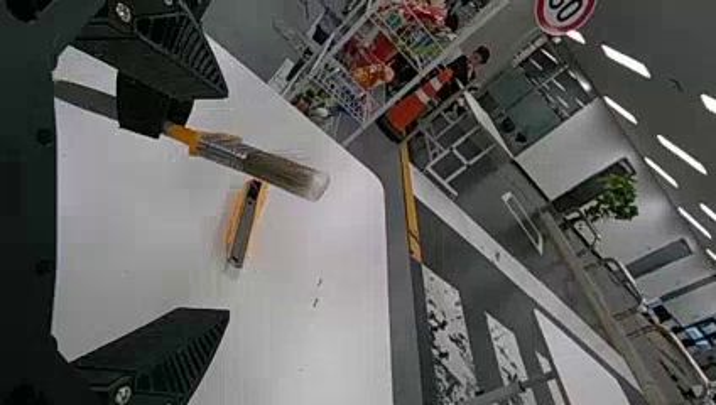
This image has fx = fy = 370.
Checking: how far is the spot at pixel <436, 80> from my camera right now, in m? Estimated at 3.187m.
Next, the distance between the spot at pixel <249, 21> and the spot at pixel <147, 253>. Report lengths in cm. roughly 286.0cm
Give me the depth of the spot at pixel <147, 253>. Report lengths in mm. I'd say 354mm.
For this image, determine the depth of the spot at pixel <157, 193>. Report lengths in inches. About 15.9in.
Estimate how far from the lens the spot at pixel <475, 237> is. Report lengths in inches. I'd estimate 141.0in.
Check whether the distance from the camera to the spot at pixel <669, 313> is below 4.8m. No.
